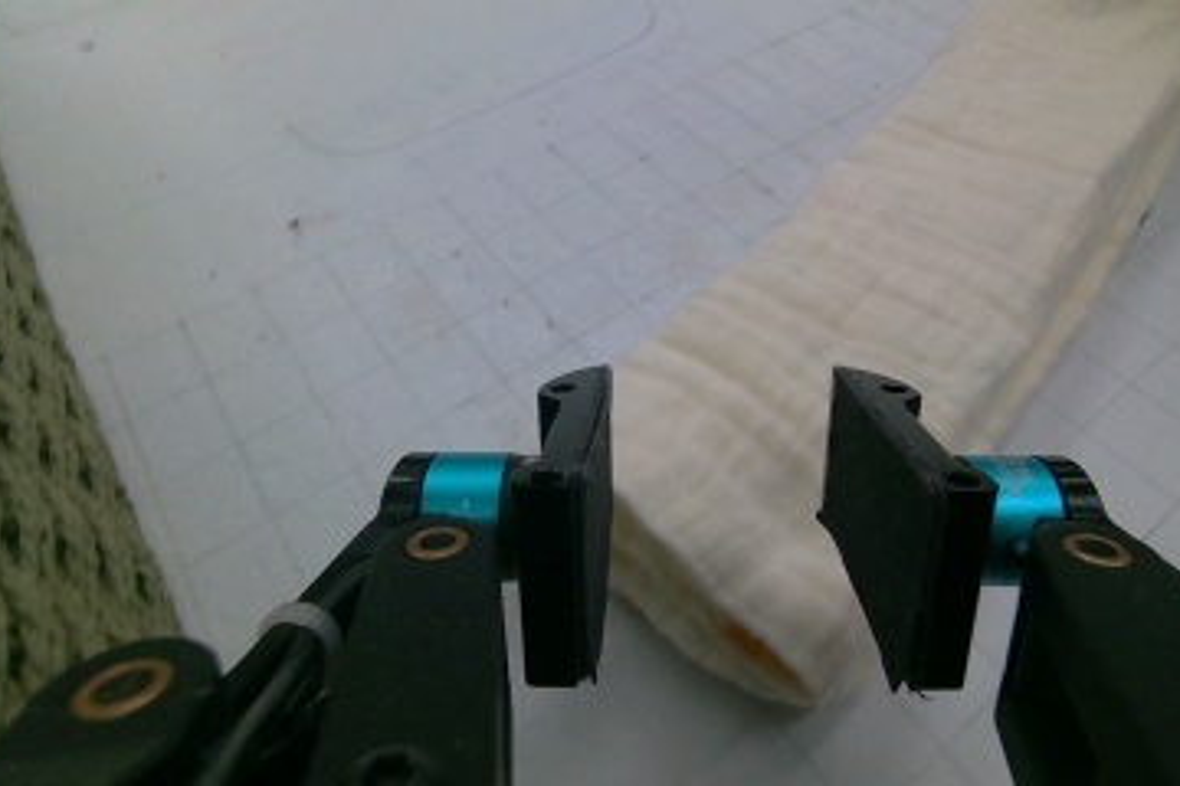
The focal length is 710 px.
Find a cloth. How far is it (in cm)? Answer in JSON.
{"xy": [939, 247], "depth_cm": 17.1}
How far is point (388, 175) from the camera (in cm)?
22.3
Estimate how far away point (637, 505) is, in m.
0.108
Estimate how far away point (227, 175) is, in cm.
22.5
